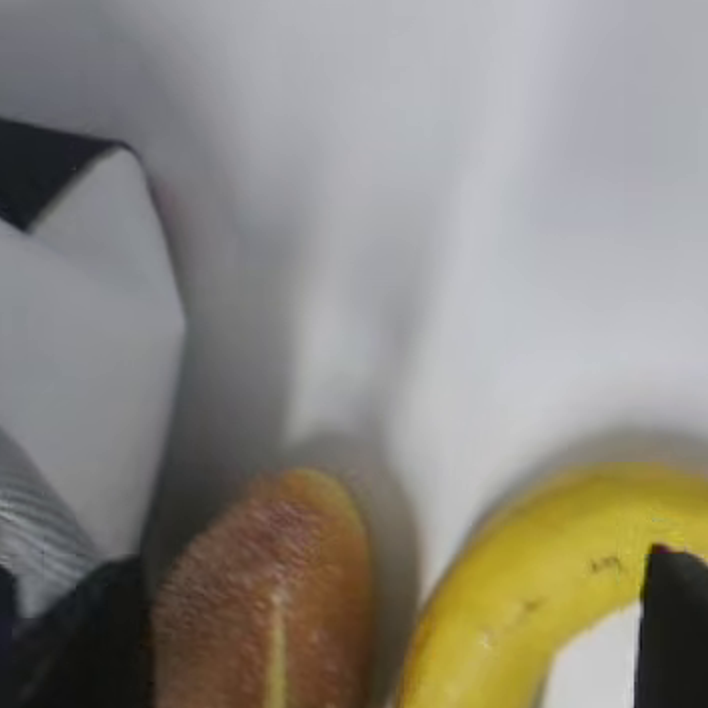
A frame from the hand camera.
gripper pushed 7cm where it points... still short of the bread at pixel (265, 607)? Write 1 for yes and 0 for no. 1
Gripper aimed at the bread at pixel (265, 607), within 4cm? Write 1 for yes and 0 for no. 0
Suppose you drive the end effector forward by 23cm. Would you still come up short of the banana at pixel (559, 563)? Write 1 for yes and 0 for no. 0
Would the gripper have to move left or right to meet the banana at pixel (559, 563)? right
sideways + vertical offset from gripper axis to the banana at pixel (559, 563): 4.1cm to the right and 5.3cm down
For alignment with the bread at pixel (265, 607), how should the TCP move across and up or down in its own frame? 2.9cm to the left and 6.8cm down
